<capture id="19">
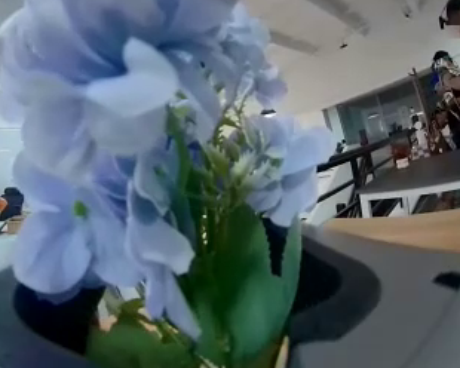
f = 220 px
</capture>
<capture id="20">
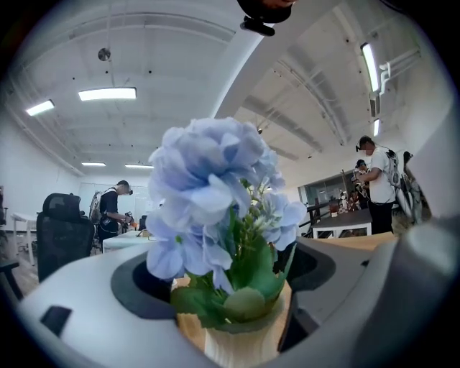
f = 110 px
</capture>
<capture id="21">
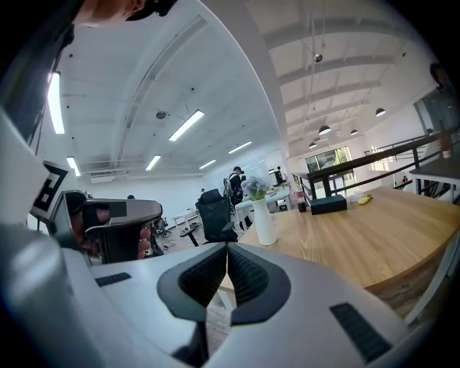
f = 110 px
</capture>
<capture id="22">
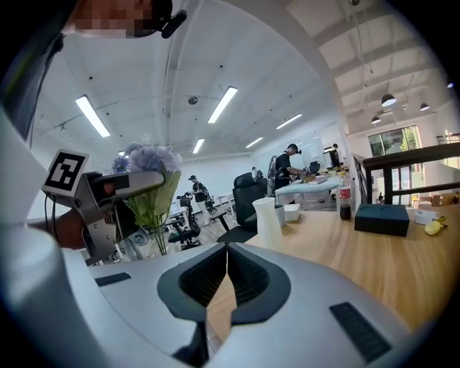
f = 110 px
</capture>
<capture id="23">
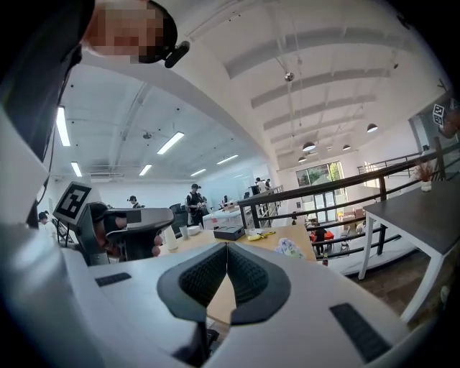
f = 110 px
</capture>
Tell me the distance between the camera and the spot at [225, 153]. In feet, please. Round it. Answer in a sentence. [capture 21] The estimated depth of the spot at [225, 153] from the camera is 21 ft.
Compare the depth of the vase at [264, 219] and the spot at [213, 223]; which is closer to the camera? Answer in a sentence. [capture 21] From the camera's viewpoint, the closer of the vase at [264, 219] and the spot at [213, 223] is the vase at [264, 219].
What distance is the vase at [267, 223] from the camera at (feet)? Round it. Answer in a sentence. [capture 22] The vase at [267, 223] appears at a camera distance of 1 ft.
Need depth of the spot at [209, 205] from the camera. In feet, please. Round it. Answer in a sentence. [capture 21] As far as I can tell, the spot at [209, 205] is 5 ft from the camera.
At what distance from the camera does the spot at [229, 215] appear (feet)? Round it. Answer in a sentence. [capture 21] From the lens, the spot at [229, 215] is about 5 ft away.
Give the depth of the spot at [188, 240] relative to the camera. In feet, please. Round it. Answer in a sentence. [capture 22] The image puts the spot at [188, 240] at a depth of 6 ft.
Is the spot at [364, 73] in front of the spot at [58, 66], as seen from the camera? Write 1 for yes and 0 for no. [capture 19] 0
